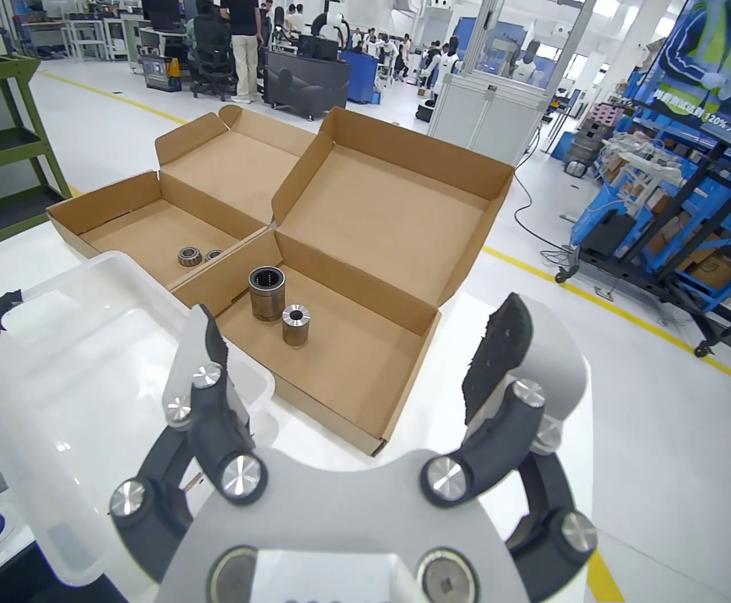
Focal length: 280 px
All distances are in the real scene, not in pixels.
the spot at (577, 202) distance from the spot at (77, 241)	416cm
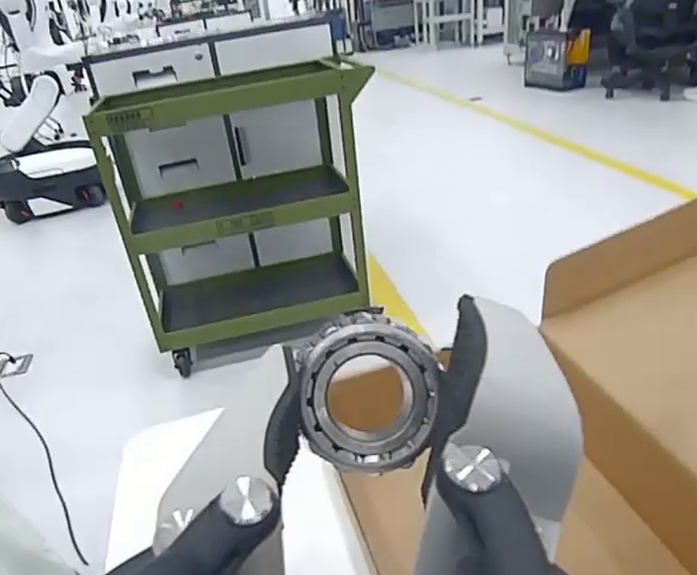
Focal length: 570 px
the spot at (260, 194) distance from the spot at (441, 216)	104cm
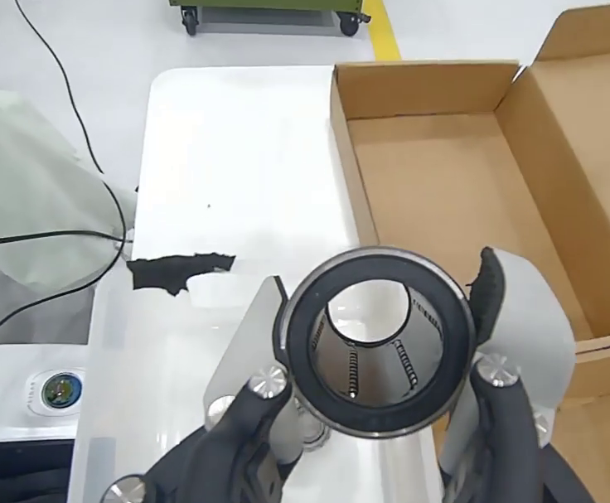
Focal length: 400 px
the spot at (181, 177) distance from the spot at (559, 158)	38cm
